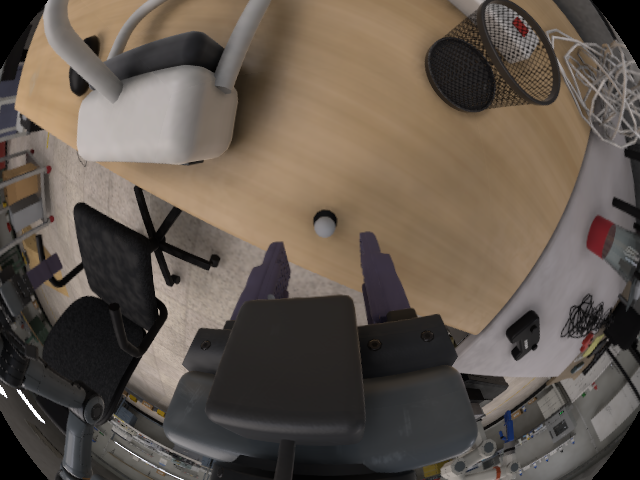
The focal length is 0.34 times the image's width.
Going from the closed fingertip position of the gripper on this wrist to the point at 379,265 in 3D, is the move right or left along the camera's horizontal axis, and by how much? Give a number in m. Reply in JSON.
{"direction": "right", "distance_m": 0.029}

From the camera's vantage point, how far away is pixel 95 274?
0.567 m

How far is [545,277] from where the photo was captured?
8.99 inches

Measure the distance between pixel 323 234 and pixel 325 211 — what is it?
0.027 m

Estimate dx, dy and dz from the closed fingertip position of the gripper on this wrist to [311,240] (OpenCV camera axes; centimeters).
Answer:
(-1.1, -0.9, 6.2)

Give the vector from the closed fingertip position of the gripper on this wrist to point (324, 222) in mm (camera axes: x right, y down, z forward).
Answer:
(1, -25, 29)

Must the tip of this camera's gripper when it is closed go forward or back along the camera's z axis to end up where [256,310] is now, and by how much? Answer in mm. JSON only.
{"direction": "back", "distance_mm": 105}

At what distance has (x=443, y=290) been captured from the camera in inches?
9.44

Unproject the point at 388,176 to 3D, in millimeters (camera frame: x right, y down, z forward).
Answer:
(64, -59, 190)

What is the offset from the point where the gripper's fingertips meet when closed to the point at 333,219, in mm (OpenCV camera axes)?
(10, -29, 49)

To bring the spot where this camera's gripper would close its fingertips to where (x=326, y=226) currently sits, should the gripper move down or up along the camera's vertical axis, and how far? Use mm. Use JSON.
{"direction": "up", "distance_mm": 21}

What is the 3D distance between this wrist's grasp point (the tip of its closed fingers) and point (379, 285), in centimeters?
6.5

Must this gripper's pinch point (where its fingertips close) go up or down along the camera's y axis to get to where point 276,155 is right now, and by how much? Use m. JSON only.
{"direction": "up", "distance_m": 0.087}

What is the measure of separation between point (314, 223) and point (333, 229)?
2.6cm

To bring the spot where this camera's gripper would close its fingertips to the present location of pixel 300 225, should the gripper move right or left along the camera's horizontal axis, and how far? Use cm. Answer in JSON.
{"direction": "left", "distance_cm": 2.2}

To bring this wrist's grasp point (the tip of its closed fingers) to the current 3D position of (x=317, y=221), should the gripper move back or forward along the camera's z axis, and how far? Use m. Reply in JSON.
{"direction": "forward", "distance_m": 0.033}

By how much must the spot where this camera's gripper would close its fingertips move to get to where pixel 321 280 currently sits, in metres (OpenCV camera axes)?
(0.005, 0.196, 0.939)

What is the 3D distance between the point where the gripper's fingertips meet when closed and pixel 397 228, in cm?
9.4

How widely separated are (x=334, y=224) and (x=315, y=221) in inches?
0.93

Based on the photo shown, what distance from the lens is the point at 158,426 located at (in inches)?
139.44
